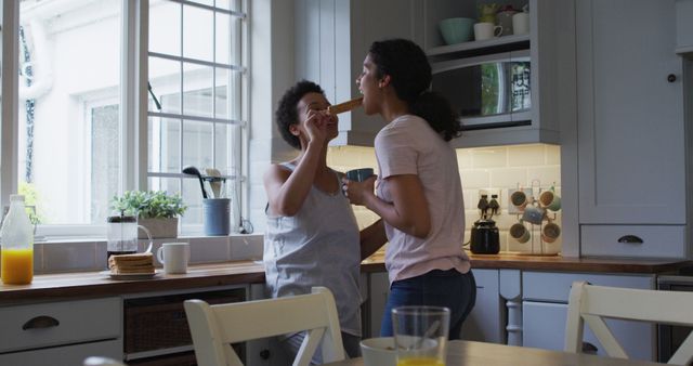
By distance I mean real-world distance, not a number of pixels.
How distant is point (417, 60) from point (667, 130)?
168cm

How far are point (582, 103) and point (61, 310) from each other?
244cm

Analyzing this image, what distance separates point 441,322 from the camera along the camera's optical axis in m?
1.05

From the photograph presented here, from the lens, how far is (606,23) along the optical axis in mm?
3664

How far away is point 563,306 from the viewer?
11.0ft

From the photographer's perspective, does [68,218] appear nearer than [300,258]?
No

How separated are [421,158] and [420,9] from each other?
2226 mm

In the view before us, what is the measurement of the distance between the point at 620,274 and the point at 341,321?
125 cm

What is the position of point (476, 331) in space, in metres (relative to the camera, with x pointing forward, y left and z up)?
(3.61, -0.57, -0.65)

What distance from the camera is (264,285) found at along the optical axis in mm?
2947

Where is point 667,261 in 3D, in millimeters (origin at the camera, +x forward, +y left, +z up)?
(3352, -1310, -320)

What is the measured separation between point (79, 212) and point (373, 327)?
130 centimetres

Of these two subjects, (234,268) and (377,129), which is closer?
(234,268)

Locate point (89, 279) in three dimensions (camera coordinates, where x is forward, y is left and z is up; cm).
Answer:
(260, 81, -31)

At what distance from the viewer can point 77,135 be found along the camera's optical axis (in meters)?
3.40

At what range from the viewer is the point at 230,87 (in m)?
4.05

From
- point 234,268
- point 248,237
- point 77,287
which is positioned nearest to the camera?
point 77,287

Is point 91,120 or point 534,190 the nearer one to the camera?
point 91,120

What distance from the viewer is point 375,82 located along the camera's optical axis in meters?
2.29

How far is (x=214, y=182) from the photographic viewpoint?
143 inches

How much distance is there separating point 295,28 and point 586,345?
2.03 meters

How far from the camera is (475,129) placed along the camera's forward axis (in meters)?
3.99

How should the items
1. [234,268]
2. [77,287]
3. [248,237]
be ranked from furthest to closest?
[248,237] → [234,268] → [77,287]
